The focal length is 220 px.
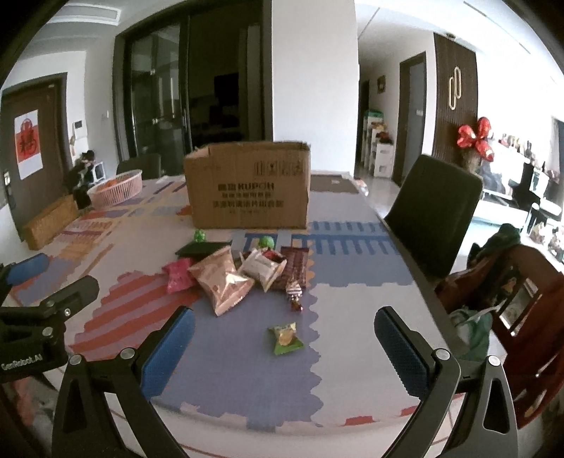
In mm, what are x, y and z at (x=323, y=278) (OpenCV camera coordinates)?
(55, 52, 305)

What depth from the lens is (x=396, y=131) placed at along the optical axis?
2920mm

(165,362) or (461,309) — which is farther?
(461,309)

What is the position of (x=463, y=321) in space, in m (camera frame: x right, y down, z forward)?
(0.410, 0.181, 0.348)

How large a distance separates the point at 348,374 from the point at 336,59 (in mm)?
1677

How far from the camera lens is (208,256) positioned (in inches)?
12.25

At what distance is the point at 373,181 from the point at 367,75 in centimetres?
265.9

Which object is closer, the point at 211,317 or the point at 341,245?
the point at 211,317

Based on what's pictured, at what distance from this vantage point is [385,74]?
2.80m

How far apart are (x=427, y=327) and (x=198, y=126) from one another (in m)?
1.99

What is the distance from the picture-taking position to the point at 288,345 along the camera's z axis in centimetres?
20.3

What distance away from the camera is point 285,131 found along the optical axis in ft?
4.61

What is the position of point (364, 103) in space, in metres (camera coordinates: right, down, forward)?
(1.773, -3.107, 3.896)

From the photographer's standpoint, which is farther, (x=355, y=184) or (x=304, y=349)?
(x=355, y=184)

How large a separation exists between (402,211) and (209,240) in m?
0.75

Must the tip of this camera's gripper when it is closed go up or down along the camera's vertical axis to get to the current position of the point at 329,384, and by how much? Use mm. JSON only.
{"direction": "down", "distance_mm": 98}

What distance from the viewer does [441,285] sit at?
34.2 centimetres

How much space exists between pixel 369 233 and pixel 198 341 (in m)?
0.35

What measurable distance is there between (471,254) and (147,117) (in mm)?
2386

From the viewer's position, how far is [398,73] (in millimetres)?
2340

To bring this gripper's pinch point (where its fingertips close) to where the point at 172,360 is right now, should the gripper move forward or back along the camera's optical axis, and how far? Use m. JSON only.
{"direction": "back", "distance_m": 0.056}

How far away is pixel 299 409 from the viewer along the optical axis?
0.492ft

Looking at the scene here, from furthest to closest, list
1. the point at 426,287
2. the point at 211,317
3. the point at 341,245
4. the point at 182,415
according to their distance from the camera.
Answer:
the point at 341,245 → the point at 426,287 → the point at 211,317 → the point at 182,415

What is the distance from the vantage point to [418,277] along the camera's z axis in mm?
291

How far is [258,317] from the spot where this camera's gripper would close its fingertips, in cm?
13.4

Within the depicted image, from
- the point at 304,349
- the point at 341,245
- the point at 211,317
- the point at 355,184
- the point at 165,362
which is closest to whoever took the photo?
the point at 165,362

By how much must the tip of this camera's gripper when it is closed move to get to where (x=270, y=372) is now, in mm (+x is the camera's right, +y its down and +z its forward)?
(-16, 91, 57)
